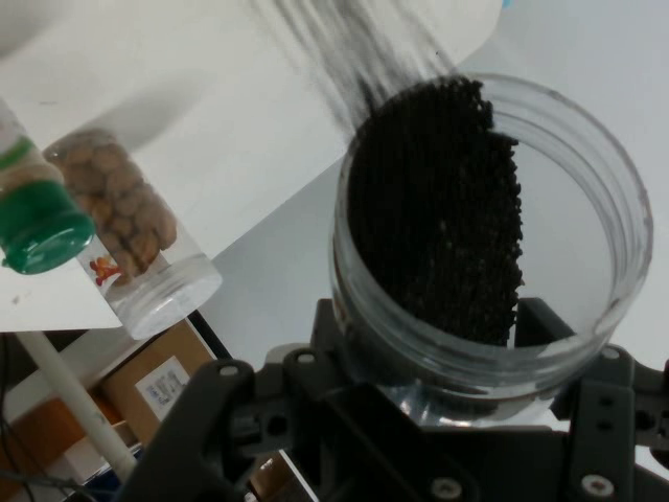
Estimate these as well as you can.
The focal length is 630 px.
The estimated depth of the point at 245,306 from the camera is 45.9 in.
The estimated depth of the point at 183,121 from the camera is 18.0 in.
The estimated depth of the point at 228,88 from the camera is 18.2 in.
The estimated depth of the point at 77,360 from the camera is 47.1 in.
The estimated depth of the point at 270,441 from the camera is 5.4 in.
The estimated depth of the point at 534,331 from the camera is 6.3 in.
In camera coordinates, the point at 102,457 has a depth of 43.5 in.
